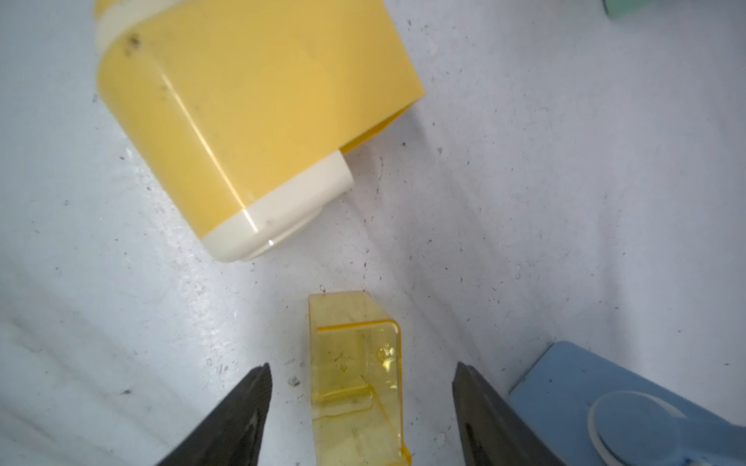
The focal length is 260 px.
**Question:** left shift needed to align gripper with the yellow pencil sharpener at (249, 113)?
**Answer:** Yes.

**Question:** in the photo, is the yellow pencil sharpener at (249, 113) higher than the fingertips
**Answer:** Yes.

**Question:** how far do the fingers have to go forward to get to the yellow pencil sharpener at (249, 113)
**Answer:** 0.4 in.

